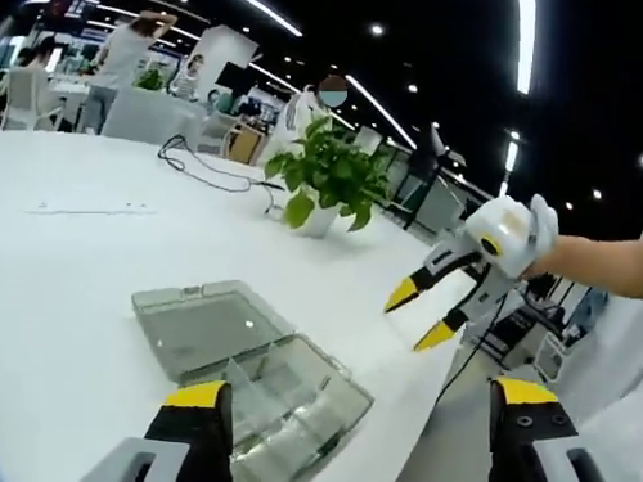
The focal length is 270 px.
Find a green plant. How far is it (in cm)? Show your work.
Position in the image: (347, 178)
Edges: (287, 223), (359, 151)
Size in pixels = √((359 − 287)² + (223 − 151)²) = 102 px
Physical size ≈ 26.7 cm
Distance from the camera = focal length × physical size / size in pixels = 270 × 26.7 / 102 = 70.7 cm
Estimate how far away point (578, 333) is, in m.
2.057
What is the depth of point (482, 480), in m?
0.185
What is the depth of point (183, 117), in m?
0.852
